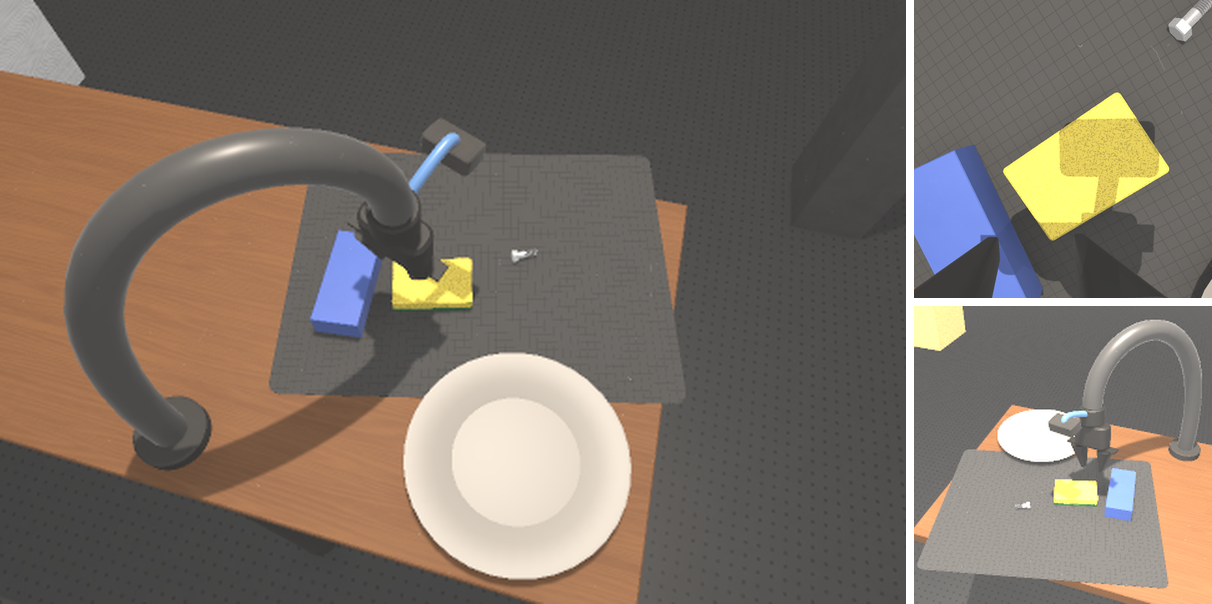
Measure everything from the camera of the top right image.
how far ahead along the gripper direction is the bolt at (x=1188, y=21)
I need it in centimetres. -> 7.2 centimetres
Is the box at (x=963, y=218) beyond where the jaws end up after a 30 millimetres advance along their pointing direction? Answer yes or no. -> yes
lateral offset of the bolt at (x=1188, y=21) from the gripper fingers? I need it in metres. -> right by 0.110 metres
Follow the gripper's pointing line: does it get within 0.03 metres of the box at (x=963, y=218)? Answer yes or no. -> no
